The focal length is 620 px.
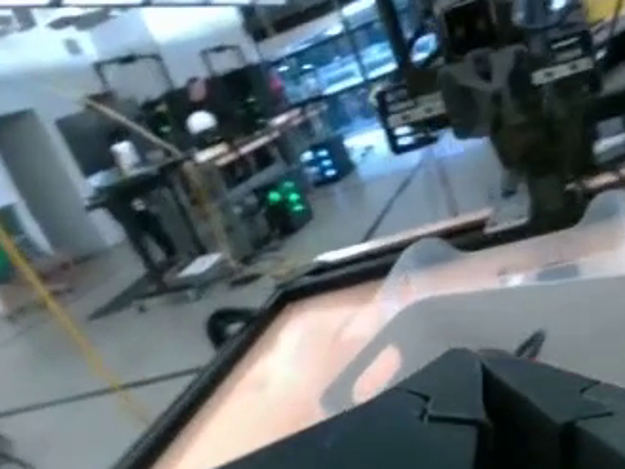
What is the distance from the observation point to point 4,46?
5316 millimetres

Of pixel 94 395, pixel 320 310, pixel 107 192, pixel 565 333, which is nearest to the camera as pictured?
pixel 565 333

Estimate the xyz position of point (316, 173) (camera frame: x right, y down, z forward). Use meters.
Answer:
(0.052, -0.500, 5.197)

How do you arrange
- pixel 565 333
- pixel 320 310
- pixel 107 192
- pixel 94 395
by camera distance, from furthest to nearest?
pixel 107 192 → pixel 94 395 → pixel 320 310 → pixel 565 333

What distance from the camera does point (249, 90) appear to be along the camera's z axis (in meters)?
5.185

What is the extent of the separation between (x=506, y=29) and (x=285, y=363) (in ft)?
1.325

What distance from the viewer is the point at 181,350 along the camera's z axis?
3.769m

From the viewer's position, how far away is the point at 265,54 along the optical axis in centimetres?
516.2

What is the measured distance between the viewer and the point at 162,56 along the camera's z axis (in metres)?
5.338

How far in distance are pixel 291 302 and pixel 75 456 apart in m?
2.621

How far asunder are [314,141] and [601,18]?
3865mm

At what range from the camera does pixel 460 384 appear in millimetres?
82

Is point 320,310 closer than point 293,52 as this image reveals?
Yes

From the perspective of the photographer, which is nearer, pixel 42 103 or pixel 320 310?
pixel 320 310

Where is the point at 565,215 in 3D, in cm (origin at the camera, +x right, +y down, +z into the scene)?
(29.7, -2.3, 69.0)

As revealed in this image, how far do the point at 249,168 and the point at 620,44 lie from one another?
13.311ft

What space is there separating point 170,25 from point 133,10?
0.300 meters

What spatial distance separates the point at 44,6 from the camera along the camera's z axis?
5.284 m

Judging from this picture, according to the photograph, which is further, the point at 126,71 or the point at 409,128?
the point at 126,71

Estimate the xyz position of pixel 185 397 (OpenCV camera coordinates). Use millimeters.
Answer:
(-131, 173, 671)

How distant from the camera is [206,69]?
5215 millimetres

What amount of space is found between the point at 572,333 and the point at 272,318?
50.8 centimetres

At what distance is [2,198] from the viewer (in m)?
5.456
